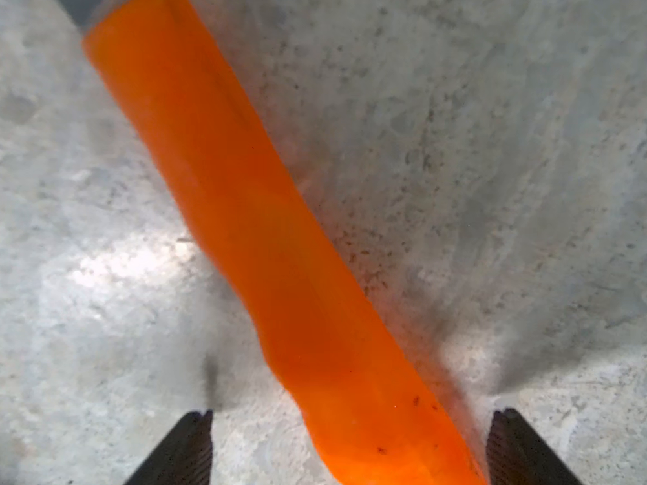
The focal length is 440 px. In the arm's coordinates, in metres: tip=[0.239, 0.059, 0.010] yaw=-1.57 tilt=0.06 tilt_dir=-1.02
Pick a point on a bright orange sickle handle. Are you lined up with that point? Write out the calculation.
Bright orange sickle handle: at (388, 442)
Where the gripper would land: (344, 435)
Gap right in the image ~ 0.007 m
Gap up in the image ~ 0.011 m
Image right, in the arm's axes = (cos(yaw), sin(yaw)) = (cos(-1.57), sin(-1.57)) = (0.001, -1.000)
Image up, in the arm's axes = (-sin(yaw), cos(yaw)) = (1.000, 0.001)
Move = gap right * image right + gap up * image up = 0.007 * (0.001, -1.000) + 0.011 * (1.000, 0.001) = (0.011, -0.007) m
New position = tip + move = (0.239, 0.059) + (0.011, -0.007) = (0.250, 0.052) m
Distance to move = sqrt(0.011**2 + (-0.007)**2) = 0.013 m
Lined up (within 0.02 m)? 0.013 < 0.02, so yes
